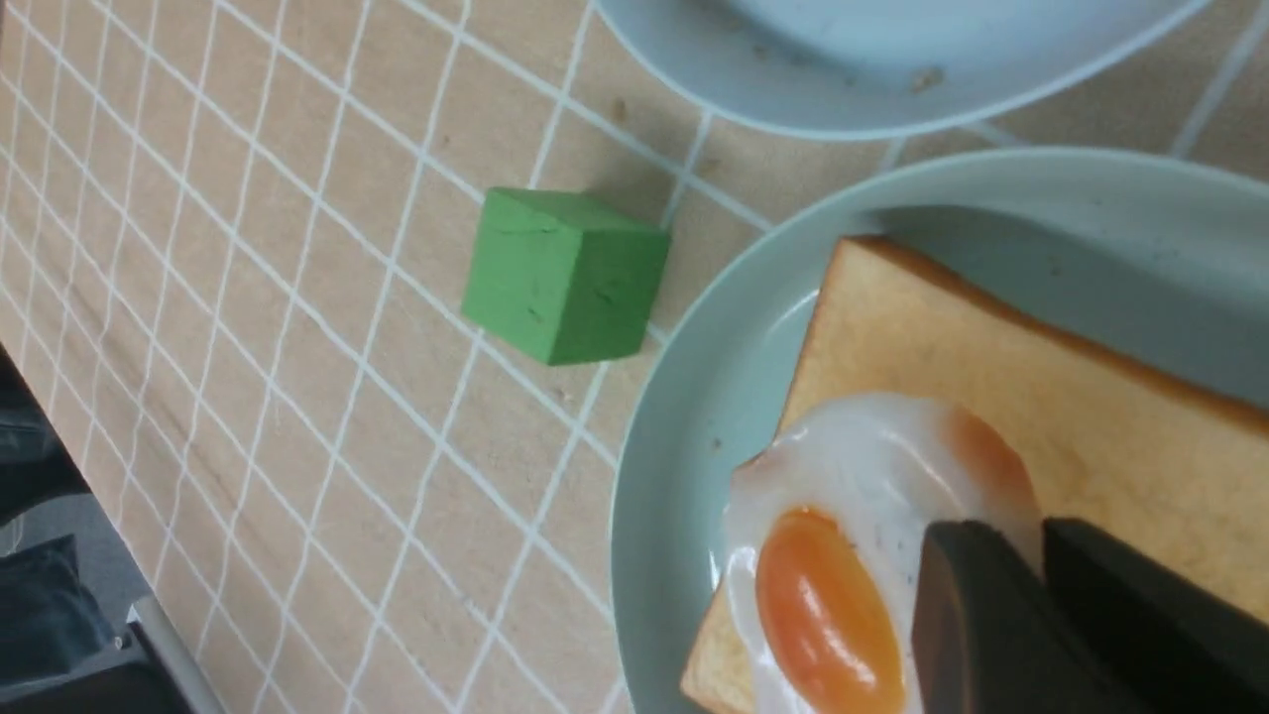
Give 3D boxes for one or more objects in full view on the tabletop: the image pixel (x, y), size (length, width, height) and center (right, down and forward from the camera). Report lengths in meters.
green cube: [561, 278]; [0.036, 0.036, 0.034]; [-0.015, -0.022, 0.232] m

